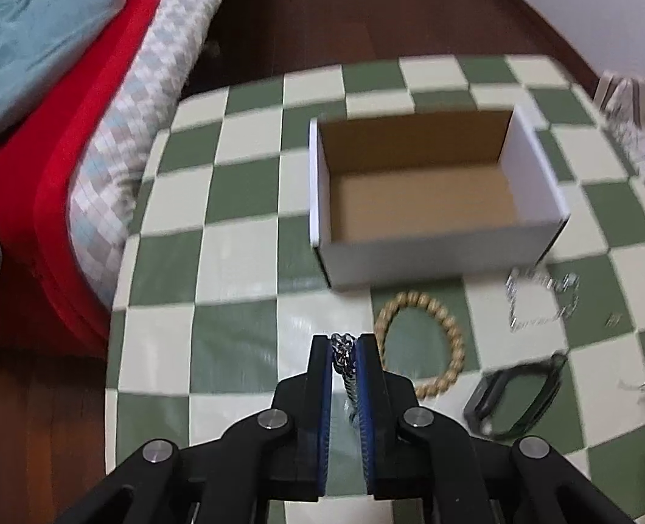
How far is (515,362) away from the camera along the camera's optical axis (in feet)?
0.807

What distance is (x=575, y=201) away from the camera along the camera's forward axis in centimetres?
29.7

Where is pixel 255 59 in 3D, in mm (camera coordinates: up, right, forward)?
(766, -262, 1256)

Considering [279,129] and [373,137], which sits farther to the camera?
[279,129]

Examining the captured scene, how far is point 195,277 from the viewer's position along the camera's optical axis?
12.73 inches

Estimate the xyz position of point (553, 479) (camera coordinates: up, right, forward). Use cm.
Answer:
(-4.2, 4.2, 5.1)

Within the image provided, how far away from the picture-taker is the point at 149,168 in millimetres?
404

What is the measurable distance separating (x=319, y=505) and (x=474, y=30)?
1.572m

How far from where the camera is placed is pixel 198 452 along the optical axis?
7.1 centimetres

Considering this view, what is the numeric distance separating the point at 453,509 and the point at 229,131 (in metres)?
0.428

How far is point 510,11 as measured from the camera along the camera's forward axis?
1.256 meters

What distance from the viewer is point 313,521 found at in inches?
8.53

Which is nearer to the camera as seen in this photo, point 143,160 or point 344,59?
point 143,160

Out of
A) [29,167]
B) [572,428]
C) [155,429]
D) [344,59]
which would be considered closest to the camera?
[572,428]

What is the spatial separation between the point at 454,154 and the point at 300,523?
33.3 centimetres

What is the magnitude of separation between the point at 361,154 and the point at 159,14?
0.648 metres

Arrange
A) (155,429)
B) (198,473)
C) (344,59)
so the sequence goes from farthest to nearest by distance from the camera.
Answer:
1. (344,59)
2. (155,429)
3. (198,473)

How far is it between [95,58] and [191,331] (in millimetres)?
575

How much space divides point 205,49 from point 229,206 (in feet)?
4.293

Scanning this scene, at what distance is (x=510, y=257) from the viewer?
0.852ft

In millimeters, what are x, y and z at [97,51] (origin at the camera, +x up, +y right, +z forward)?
(394, -439, 535)

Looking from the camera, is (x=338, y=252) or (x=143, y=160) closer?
(x=338, y=252)

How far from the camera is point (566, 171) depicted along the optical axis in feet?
1.029
